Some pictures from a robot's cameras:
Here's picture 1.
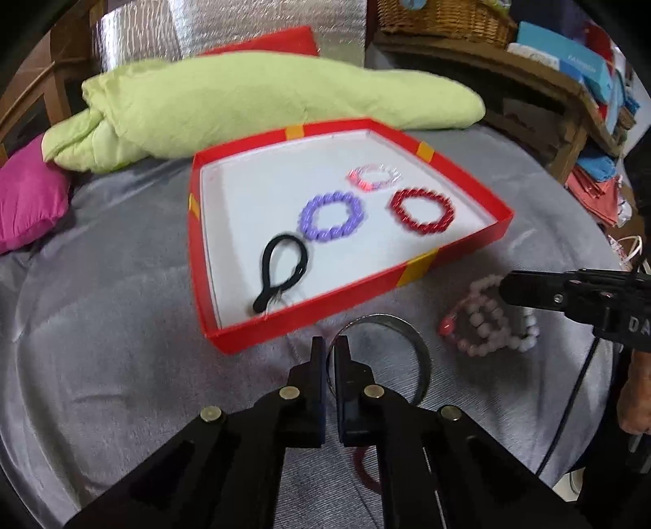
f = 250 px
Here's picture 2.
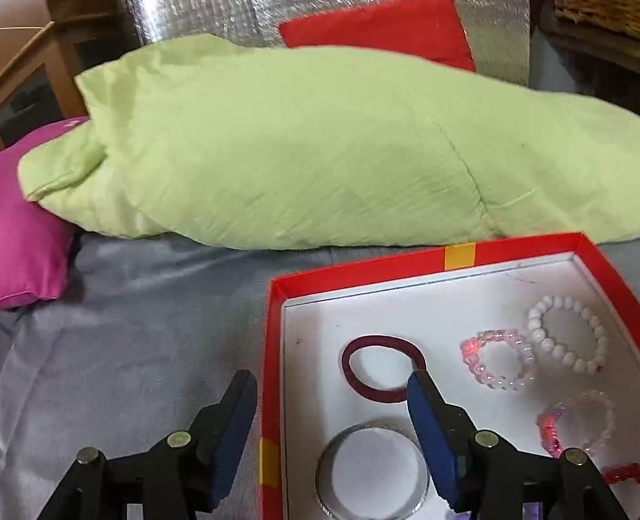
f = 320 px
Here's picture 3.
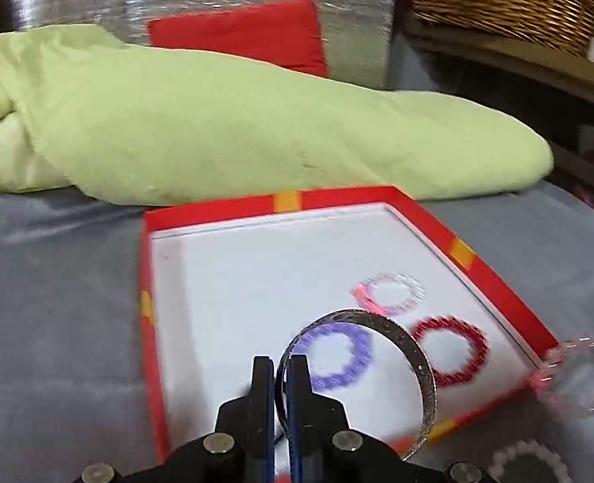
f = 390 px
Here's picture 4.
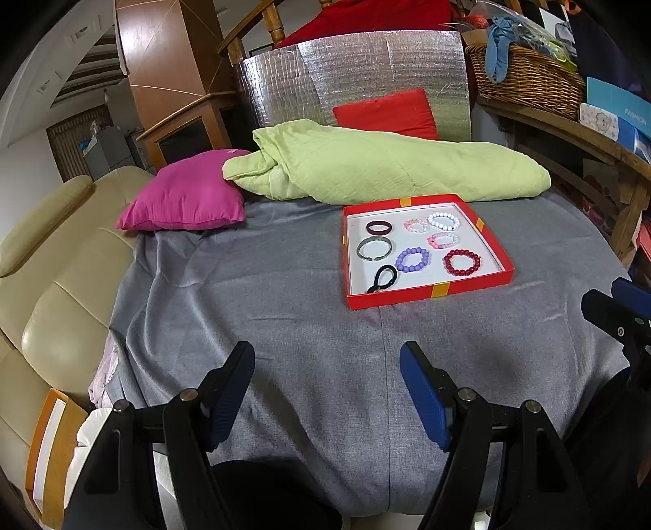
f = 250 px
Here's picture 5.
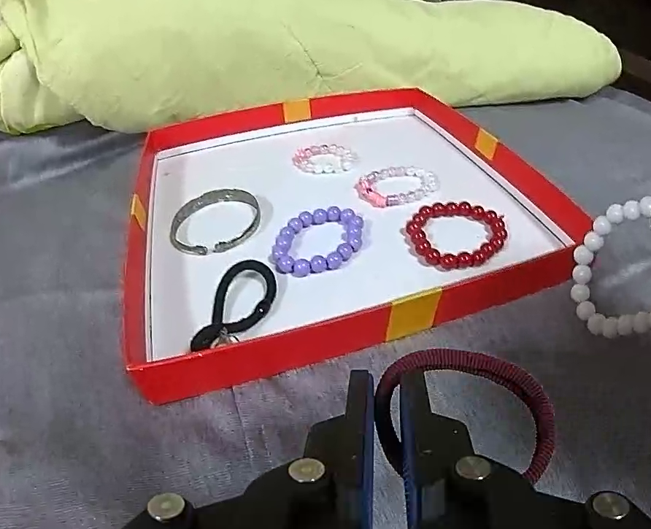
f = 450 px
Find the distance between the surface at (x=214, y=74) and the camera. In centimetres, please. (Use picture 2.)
24.1 centimetres.
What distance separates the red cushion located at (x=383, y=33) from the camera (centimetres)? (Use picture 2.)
57.5 centimetres or so.
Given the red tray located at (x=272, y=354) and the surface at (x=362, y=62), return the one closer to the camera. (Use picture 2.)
That would be the red tray located at (x=272, y=354).
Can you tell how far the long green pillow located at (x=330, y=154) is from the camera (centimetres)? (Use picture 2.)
Estimated at 22.1 centimetres.
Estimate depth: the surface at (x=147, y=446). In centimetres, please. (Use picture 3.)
It's 18.6 centimetres away.
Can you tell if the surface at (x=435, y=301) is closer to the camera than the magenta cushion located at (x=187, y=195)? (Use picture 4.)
Yes.
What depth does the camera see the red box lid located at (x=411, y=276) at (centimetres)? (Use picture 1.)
16.2 centimetres from the camera.
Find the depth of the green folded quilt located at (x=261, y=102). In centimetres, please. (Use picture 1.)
28.2 centimetres.
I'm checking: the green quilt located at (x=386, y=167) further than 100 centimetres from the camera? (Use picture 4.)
No.
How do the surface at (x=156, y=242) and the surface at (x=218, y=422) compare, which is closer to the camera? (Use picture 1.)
the surface at (x=218, y=422)
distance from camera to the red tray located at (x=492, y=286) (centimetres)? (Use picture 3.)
About 29.1 centimetres from the camera.
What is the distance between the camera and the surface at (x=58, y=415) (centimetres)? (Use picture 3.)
It's roughly 19.0 centimetres from the lens.
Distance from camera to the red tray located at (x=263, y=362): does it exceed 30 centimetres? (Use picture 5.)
No.
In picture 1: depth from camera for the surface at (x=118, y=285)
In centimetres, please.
It's roughly 17.8 centimetres from the lens.
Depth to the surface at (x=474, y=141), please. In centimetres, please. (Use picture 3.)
Maybe 46.1 centimetres.
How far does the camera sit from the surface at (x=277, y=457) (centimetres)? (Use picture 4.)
Approximately 23.8 centimetres.
